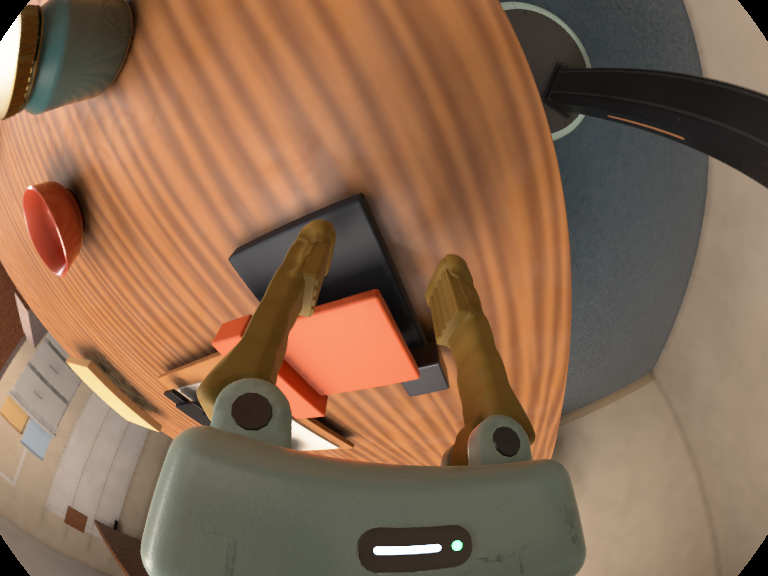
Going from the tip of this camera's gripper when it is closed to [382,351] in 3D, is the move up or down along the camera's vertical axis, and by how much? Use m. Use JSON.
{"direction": "down", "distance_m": 0.051}

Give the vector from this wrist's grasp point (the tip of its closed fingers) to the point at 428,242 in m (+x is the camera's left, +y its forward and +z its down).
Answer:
(-0.028, 0.037, -0.017)

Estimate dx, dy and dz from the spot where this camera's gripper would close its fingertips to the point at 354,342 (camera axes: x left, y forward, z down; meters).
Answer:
(0.017, 0.025, 0.044)

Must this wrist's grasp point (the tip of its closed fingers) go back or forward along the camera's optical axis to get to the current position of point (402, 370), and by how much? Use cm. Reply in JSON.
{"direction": "forward", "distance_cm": 4.1}

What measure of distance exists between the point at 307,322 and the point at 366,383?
0.223 feet

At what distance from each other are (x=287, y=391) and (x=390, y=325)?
0.297 ft

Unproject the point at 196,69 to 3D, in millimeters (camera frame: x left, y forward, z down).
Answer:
(111, 98, -129)

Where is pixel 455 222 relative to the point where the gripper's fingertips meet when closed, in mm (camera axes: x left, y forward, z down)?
(-44, 28, -29)

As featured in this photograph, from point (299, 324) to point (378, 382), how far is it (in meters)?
0.072

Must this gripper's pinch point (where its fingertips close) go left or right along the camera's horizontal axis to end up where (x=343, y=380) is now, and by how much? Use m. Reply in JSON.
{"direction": "left", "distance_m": 0.029}

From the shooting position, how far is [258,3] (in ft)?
0.258

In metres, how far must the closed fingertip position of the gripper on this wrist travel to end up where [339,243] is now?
0.036

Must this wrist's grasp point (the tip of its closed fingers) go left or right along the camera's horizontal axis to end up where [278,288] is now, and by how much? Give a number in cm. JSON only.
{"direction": "left", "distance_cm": 3.5}

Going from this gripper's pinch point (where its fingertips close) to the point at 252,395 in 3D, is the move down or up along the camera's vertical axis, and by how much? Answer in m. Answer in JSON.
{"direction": "down", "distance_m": 0.036}

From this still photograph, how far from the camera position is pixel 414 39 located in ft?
0.322

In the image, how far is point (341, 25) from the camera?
0.093m

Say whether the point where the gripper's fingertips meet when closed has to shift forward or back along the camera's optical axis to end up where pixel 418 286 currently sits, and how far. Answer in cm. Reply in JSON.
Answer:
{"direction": "forward", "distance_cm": 5.9}

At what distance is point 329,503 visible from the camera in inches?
1.26

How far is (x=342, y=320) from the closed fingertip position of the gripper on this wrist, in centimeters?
4.0

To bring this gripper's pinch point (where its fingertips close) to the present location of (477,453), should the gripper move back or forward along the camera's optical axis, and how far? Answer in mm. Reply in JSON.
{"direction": "back", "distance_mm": 77}
